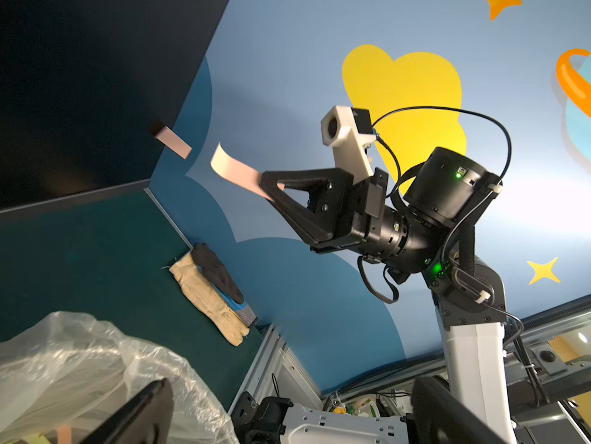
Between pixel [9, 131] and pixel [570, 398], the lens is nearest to pixel [9, 131].
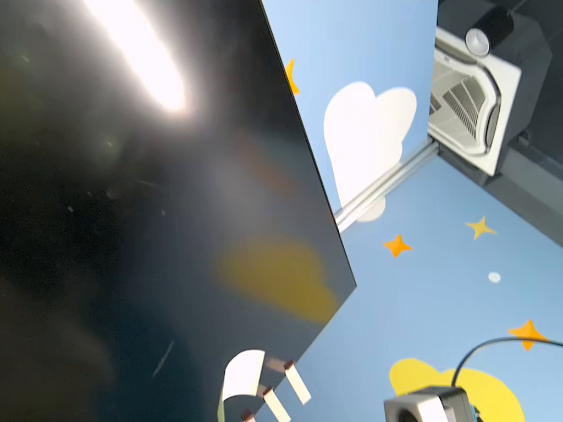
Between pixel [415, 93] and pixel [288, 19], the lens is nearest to pixel [288, 19].
